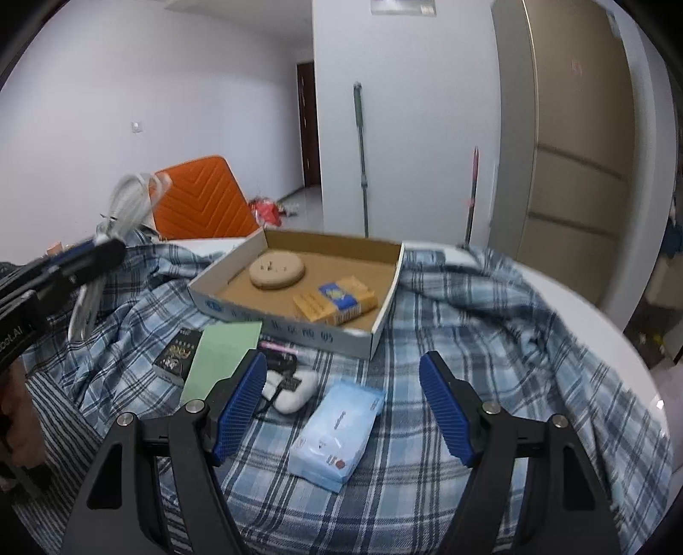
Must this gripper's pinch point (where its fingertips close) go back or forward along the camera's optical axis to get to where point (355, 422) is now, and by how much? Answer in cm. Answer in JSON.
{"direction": "forward", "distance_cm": 3.5}

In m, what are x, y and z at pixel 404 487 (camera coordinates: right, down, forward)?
(0.044, 0.141, 0.139)

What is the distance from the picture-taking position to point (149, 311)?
0.994ft

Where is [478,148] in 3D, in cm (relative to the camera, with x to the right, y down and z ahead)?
(69.3, -68.6, 105.2)

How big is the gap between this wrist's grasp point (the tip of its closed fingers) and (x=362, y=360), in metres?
0.126

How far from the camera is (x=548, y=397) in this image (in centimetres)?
16.2

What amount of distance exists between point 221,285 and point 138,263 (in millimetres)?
157

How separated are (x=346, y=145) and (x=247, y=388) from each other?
4.550 ft

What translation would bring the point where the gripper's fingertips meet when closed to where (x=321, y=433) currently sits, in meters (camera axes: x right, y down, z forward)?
(-0.014, 0.063, 0.027)

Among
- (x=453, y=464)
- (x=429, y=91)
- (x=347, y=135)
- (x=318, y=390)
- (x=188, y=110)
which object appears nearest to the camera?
(x=453, y=464)

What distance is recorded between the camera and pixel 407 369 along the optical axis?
232mm

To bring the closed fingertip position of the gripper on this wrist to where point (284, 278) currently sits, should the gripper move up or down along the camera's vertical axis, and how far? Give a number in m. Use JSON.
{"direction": "up", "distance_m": 0.046}

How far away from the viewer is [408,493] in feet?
0.444

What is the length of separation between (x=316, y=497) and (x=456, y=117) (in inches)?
56.22

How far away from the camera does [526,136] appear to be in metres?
0.658

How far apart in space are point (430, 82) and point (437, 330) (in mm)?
1280

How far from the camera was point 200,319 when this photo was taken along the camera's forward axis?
1.005ft

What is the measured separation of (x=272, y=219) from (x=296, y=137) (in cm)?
193.2

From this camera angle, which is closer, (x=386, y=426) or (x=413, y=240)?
(x=386, y=426)

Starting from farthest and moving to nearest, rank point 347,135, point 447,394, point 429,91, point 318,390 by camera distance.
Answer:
1. point 347,135
2. point 429,91
3. point 318,390
4. point 447,394

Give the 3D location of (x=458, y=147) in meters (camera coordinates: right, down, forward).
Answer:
(0.591, -0.689, 1.085)

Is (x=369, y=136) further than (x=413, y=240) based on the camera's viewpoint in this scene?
No

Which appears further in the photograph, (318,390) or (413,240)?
(413,240)

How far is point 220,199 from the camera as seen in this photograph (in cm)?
91.4

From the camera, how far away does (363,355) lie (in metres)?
0.242

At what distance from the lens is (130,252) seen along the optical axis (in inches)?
12.62
